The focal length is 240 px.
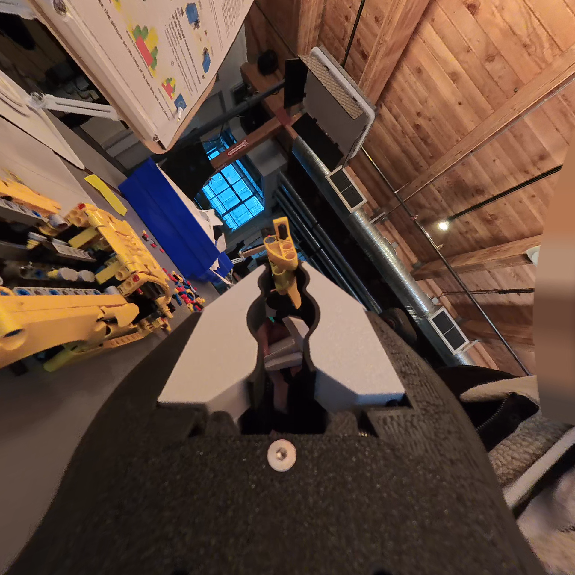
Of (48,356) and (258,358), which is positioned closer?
(258,358)

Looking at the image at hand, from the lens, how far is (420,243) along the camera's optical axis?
405.6cm

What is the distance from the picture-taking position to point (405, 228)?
4.17m

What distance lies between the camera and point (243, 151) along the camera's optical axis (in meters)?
4.41

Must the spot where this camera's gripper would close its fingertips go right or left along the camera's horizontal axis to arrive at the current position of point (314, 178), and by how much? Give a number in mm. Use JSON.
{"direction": "right", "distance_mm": 456}

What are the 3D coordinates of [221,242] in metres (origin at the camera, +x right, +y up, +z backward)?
(-0.165, 0.114, -0.604)

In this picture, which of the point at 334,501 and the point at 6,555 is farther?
the point at 6,555

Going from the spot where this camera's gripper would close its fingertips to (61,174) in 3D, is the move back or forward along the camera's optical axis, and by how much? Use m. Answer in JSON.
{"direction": "forward", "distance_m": 0.184}

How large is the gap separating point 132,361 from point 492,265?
3.58 metres

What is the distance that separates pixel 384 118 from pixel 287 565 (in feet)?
13.50

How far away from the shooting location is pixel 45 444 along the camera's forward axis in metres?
0.12

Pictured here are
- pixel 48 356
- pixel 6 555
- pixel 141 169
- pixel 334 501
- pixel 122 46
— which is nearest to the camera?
pixel 334 501

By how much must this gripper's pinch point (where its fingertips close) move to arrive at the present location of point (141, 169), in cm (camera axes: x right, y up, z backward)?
(-33.6, 25.7, -40.2)

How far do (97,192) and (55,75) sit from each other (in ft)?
9.49

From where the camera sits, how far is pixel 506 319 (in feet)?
11.24

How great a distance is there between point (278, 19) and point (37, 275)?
5113 mm

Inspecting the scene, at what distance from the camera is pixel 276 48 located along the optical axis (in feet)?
12.68

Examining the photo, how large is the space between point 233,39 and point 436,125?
3108mm

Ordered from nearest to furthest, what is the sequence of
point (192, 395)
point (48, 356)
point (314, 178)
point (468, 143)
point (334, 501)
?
1. point (334, 501)
2. point (192, 395)
3. point (48, 356)
4. point (468, 143)
5. point (314, 178)

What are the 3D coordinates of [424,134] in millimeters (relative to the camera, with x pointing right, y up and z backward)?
(1625, 1825, -2868)

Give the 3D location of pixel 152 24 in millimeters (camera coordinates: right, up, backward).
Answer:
(-190, 371, -341)

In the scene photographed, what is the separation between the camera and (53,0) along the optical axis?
233mm

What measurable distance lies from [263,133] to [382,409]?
514.8 centimetres

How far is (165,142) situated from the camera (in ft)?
1.55

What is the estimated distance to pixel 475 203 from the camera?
2866 millimetres

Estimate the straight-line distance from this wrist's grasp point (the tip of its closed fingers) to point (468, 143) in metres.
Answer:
2.88

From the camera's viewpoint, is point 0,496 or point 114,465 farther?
point 0,496
